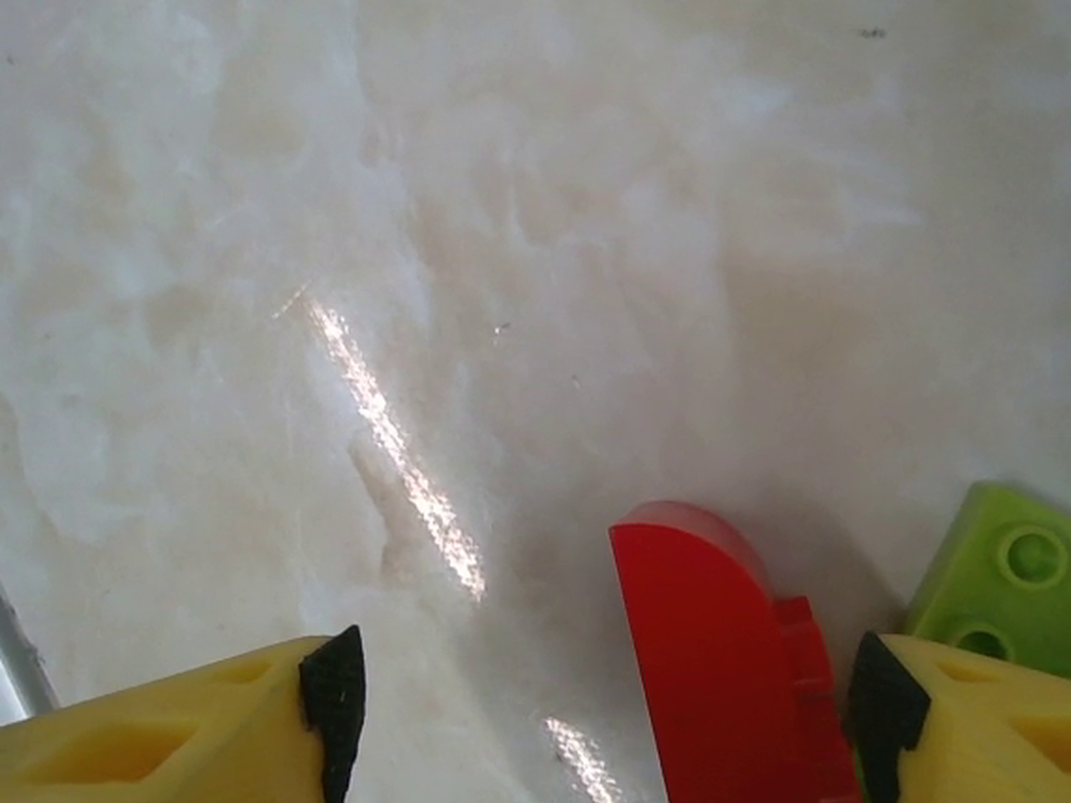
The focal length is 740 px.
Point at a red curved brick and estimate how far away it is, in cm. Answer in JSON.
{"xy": [704, 670], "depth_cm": 9.7}
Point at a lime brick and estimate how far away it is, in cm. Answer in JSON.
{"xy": [1051, 584], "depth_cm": 10.6}
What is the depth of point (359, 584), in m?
0.139
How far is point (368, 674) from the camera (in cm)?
13.8
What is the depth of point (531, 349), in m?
0.135
